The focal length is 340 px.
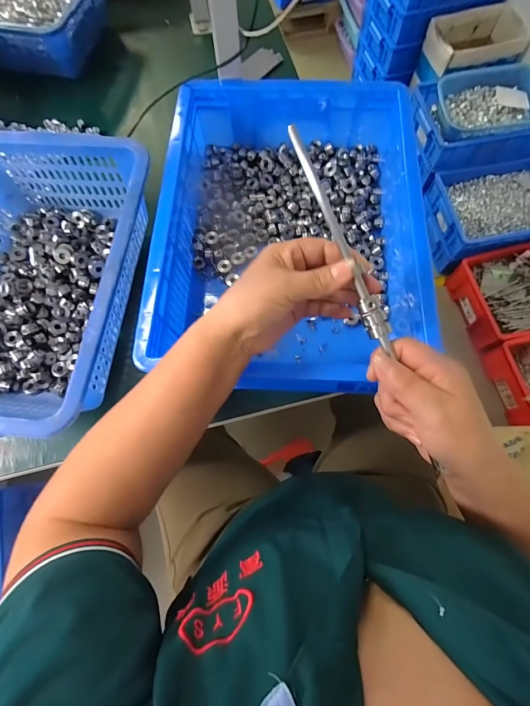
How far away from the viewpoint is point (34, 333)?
17.12 inches

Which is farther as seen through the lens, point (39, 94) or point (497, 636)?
point (39, 94)

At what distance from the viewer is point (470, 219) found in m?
1.188

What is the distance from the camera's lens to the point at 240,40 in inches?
16.26

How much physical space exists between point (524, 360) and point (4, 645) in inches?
57.47

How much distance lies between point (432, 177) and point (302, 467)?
1190mm

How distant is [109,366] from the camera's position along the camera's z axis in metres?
0.439

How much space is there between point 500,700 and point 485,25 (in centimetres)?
193.4

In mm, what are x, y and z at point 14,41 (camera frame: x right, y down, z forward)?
(-414, -519, 551)

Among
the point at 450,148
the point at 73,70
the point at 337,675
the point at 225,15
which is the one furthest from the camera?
the point at 450,148

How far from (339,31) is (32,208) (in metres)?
2.025

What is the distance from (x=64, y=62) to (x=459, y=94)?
1.330 meters

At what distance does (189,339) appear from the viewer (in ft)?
0.923

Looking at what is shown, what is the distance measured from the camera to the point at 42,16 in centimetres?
54.1

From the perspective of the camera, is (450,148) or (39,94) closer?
(39,94)

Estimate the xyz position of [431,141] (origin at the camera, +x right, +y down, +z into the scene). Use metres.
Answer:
(0.597, -0.764, 1.192)

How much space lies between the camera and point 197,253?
47.2 centimetres

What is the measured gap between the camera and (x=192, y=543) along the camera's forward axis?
51.2cm

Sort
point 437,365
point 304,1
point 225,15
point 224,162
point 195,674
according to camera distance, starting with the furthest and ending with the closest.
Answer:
1. point 304,1
2. point 224,162
3. point 225,15
4. point 437,365
5. point 195,674

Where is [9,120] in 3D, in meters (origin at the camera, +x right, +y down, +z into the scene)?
(-0.437, -0.401, 0.576)

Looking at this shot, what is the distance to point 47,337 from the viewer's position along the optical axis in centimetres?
44.1

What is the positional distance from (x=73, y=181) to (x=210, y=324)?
14.25 inches

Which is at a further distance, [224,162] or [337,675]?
[224,162]
